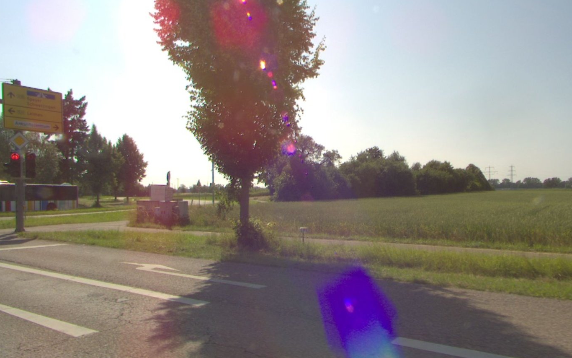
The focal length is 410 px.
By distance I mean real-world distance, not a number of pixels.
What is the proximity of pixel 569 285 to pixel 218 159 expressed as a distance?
9.77 m

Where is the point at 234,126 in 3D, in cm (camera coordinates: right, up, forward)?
(-151, 148, 1233)

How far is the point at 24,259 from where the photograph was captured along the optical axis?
10.7m

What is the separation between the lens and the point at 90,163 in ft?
209

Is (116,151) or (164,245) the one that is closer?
(164,245)

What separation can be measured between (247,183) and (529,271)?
819cm

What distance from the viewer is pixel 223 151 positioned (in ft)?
40.6

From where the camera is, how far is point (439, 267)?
953cm

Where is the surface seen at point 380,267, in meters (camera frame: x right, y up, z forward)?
(2.26, -2.03, 9.58)

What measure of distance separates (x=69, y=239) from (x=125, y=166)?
7073cm

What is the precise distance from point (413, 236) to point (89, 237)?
42.2ft

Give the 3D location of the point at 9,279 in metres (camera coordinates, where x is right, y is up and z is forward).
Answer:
(-5.23, -1.85, 8.11)

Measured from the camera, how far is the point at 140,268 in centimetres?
932

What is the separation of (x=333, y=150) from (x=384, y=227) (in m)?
38.9

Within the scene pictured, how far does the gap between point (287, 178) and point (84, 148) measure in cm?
3634

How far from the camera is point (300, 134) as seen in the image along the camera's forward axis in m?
13.2

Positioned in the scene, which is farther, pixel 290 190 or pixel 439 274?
pixel 290 190

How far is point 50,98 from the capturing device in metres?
21.2

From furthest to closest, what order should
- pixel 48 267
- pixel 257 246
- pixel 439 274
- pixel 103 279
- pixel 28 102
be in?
1. pixel 28 102
2. pixel 257 246
3. pixel 48 267
4. pixel 439 274
5. pixel 103 279

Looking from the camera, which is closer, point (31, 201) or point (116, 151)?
point (31, 201)

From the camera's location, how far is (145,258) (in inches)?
427

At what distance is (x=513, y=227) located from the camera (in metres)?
13.8

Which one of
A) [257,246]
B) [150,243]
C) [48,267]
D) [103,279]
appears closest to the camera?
[103,279]
